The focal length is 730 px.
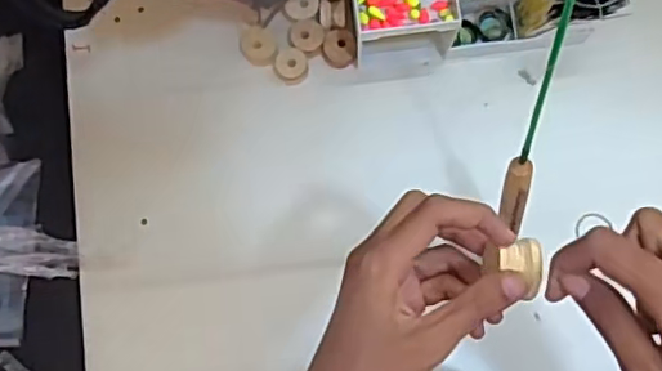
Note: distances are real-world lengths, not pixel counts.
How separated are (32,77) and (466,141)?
1.402 feet

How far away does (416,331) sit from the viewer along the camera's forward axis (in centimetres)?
36.8

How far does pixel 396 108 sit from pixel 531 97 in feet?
0.430

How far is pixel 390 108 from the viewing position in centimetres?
71.2

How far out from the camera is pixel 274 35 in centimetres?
70.7

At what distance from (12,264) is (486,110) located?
1.533ft

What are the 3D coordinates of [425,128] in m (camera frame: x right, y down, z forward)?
(0.093, -0.056, 0.709)

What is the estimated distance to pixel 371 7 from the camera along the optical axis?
0.639 metres

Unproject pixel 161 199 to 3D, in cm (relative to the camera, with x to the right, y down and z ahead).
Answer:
(-16.3, 1.3, 70.3)

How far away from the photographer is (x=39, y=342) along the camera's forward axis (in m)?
0.674

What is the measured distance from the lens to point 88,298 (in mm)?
683

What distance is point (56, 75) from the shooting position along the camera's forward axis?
2.355ft

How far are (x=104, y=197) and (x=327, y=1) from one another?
0.287m

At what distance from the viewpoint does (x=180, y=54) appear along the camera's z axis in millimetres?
721

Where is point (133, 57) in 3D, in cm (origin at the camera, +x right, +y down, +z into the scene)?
(-19.6, -12.7, 72.5)

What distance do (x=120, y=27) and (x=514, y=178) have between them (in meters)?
0.422

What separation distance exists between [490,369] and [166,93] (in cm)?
40.4

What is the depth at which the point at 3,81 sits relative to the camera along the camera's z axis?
69.8 centimetres
